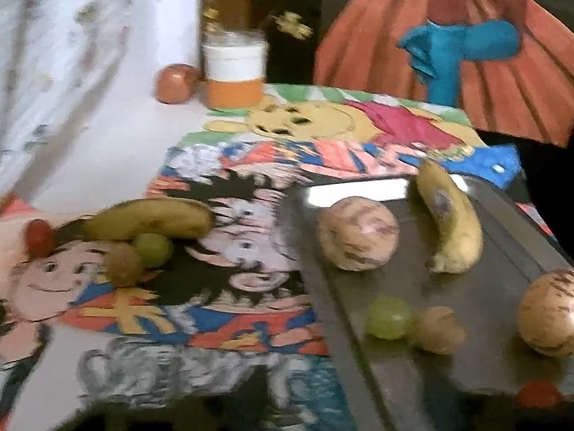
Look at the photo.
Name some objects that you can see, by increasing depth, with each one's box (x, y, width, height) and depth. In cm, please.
brown round nut: [411, 306, 56, 49], 22.3 cm
green grape: [366, 297, 47, 43], 23.4 cm
brown round nut: [104, 243, 41, 45], 23.9 cm
red cherry tomato: [24, 218, 33, 41], 25.5 cm
green grape: [133, 233, 40, 36], 26.0 cm
striped round fruit: [317, 196, 82, 75], 26.0 cm
yellow banana: [83, 197, 131, 44], 27.9 cm
yellow banana: [416, 160, 67, 114], 29.0 cm
orange and white cup: [203, 31, 64, 78], 48.6 cm

